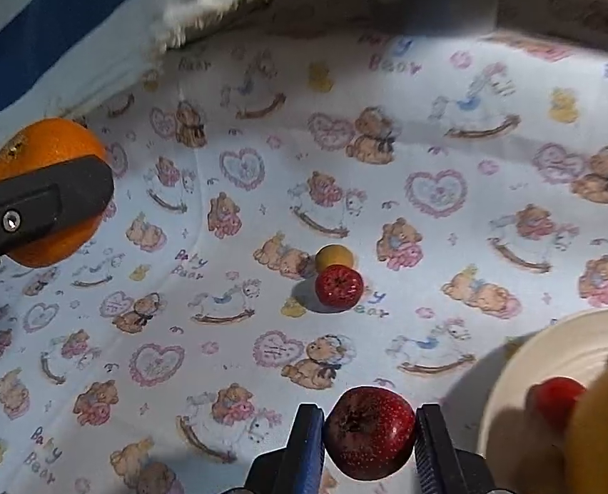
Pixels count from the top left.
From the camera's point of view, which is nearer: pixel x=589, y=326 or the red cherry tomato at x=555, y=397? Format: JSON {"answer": "red cherry tomato at x=555, y=397"}
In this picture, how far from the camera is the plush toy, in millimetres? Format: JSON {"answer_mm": null}
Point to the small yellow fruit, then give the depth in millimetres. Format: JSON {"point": [334, 255], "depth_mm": 268}
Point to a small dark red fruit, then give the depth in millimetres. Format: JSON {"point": [371, 442], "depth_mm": 101}
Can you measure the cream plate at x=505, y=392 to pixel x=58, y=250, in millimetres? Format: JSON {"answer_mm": 182}
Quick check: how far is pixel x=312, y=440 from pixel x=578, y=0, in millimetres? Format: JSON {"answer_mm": 324}
